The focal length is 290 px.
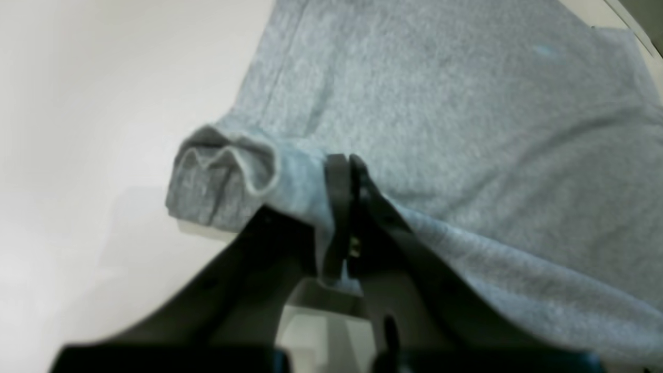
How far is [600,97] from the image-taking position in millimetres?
349

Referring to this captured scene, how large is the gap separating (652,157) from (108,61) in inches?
22.42

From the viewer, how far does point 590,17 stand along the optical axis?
41.4 cm

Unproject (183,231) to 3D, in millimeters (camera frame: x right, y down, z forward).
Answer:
(-78, 24, 152)

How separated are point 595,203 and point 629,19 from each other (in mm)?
433

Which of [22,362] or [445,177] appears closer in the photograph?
[22,362]

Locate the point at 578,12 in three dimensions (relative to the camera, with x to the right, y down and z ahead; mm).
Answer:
(357, -252, 403)

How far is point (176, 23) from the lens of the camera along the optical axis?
18.5 cm

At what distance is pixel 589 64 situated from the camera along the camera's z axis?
1.189 ft

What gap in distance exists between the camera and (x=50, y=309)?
12.6cm

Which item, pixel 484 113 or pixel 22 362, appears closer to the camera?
pixel 22 362

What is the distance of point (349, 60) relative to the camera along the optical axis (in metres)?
0.22

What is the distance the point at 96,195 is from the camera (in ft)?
0.47

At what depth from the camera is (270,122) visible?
0.19 metres

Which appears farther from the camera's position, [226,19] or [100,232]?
[226,19]

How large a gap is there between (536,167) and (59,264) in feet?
1.16

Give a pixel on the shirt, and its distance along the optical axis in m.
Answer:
[466, 129], 0.251 m

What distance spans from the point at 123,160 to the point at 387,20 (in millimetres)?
227
